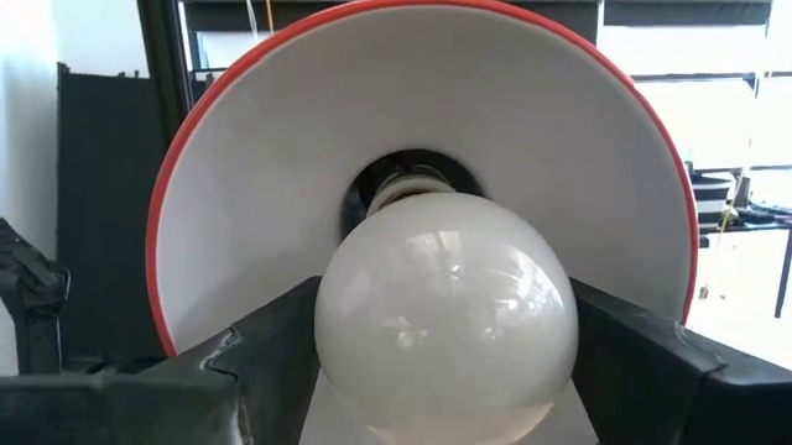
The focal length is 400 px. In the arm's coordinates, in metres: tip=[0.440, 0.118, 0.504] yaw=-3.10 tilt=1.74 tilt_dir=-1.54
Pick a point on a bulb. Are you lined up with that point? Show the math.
Bulb: pixel (446, 324)
Where the gripper would land if lowered straight down: (442, 291)
Offset right in the picture ≈ -0.002 m
Offset up in the picture ≈ -0.035 m
Picture right, in the arm's axes = (cos(yaw), sin(yaw)) = (cos(-3.10), sin(-3.10)) = (-0.999, -0.042)
Picture up, in the arm's axes = (-sin(yaw), cos(yaw)) = (0.042, -0.999)
Move = offset right × picture right + offset up × picture up = -0.002 × (-0.999, -0.042) + (-0.035) × (0.042, -0.999) = (0.001, 0.035) m
Goal = tip + move = (0.440, 0.118) + (0.001, 0.035) = (0.441, 0.153) m
Length of the move = √(0.001² + 0.035²) = 0.035 m
Lined up (within 0.02 m)? 0.035 ≥ 0.02, so no
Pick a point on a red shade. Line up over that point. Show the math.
Red shade: pixel (421, 161)
Where the gripper would land if lowered straight down: (442, 291)
Offset right in the picture ≈ -0.003 m
Offset up in the picture ≈ 0.023 m
Picture right, in the arm's axes = (cos(yaw), sin(yaw)) = (cos(-3.10), sin(-3.10)) = (-0.999, -0.042)
Picture up, in the arm's axes = (-sin(yaw), cos(yaw)) = (0.042, -0.999)
Move = offset right × picture right + offset up × picture up = -0.003 × (-0.999, -0.042) + 0.023 × (0.042, -0.999) = (0.004, -0.023) m
Goal = tip + move = (0.440, 0.118) + (0.004, -0.023) = (0.444, 0.095) m
Length of the move = √(0.004² + (-0.023)²) = 0.023 m
Already lined up (within 0.02 m)? 0.023 ≥ 0.02, so no
